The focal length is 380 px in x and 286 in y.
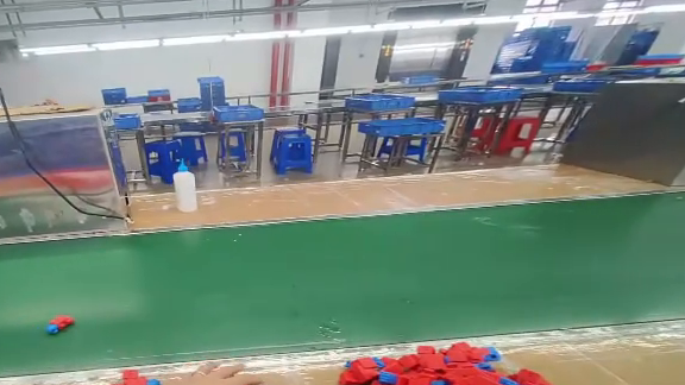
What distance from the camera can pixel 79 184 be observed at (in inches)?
34.26

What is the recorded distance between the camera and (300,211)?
3.994ft

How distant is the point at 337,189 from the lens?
4.540 feet

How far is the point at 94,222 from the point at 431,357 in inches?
35.16

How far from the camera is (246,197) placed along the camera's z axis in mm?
1305

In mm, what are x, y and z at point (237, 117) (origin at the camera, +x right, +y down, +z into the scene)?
(-922, -904, 3639)

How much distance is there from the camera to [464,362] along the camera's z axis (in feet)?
1.706

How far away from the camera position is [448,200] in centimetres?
141.5

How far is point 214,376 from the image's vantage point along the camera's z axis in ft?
1.361

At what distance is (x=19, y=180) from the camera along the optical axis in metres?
0.800

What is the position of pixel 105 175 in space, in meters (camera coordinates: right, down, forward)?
(-0.576, -0.088, 0.884)

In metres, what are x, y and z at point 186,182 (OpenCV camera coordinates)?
(-0.448, -0.062, 1.130)

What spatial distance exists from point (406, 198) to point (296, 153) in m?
3.321

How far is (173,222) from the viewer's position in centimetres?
108.0
